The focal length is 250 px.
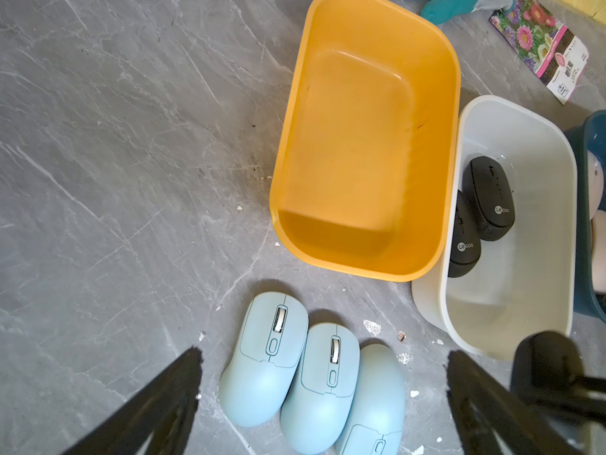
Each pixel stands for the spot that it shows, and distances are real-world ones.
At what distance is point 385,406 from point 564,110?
0.479 meters

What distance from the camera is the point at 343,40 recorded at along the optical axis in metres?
0.273

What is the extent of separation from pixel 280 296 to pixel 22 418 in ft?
0.680

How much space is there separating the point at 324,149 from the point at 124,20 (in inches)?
8.72

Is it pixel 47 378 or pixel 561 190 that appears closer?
pixel 47 378

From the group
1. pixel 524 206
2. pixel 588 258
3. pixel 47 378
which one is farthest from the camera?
pixel 524 206

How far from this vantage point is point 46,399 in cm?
21.5

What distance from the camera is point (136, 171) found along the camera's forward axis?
24.1 centimetres

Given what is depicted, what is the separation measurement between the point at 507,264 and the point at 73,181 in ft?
1.548

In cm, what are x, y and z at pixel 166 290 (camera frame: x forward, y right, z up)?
(23.7, -12.1, -5.2)

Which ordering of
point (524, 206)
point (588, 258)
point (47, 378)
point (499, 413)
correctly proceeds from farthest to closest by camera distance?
point (524, 206) → point (588, 258) → point (47, 378) → point (499, 413)

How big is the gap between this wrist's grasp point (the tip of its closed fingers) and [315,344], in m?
0.147

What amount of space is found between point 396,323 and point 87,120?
0.351 metres

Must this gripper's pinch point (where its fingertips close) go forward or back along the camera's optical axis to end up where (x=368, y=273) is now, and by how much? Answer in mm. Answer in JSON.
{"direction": "forward", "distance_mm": 110}

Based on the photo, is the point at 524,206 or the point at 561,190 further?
the point at 524,206

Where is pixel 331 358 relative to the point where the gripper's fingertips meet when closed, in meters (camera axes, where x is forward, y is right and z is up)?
(0.134, 0.020, -0.062)

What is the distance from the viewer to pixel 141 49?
0.250 metres

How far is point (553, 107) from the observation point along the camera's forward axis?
0.356 m

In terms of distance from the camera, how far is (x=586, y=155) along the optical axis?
272mm

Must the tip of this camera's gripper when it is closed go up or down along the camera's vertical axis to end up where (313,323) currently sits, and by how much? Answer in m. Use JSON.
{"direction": "down", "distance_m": 0.043}

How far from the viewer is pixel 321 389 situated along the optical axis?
0.721 feet

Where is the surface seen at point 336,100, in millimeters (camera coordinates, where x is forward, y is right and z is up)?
(282, 38, 134)

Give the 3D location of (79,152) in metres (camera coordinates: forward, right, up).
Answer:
(0.234, -0.193, 0.061)

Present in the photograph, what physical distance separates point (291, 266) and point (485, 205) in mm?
231

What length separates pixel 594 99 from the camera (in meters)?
0.378

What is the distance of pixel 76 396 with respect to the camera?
21.9 cm
